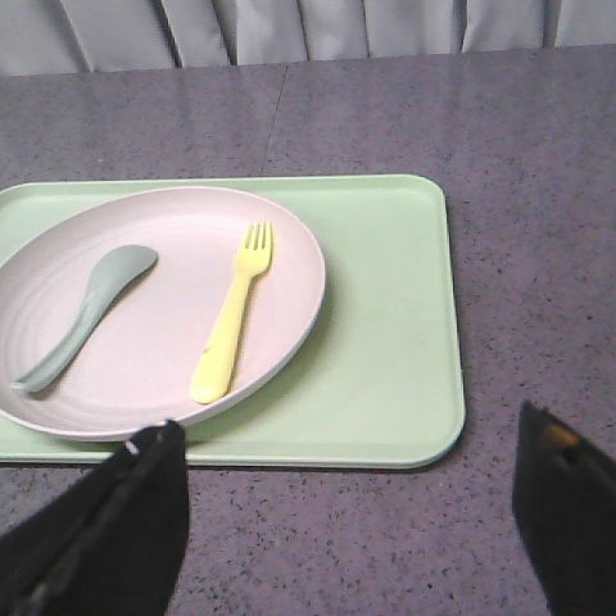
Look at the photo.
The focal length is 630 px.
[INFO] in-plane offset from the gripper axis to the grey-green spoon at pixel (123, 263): 5.9 inches to the left / 2.5 inches down
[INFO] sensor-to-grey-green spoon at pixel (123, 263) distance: 17.3 inches
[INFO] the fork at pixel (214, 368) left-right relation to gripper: Left
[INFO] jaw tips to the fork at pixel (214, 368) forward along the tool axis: 9.2 inches
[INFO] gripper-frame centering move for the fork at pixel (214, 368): 3.0 inches to the left / 4.0 inches down
